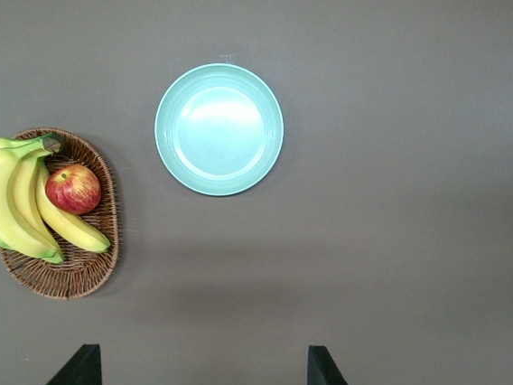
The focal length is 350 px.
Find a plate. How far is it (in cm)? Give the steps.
Position in the image: (219, 119)
Opposite edges: (173, 83), (265, 175)
Apparent span = √((265 − 173)² + (175 − 83)²) = 130 px
Actual span ≈ 19.7 cm
Depth = focal length × actual span ÷ apparent span = 350 × 19.7 ÷ 130 = 53.0 cm
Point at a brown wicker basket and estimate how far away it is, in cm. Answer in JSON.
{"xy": [85, 270], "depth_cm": 59.1}
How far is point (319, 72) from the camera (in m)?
0.540
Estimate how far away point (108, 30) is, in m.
0.538
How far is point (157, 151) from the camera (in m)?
0.567
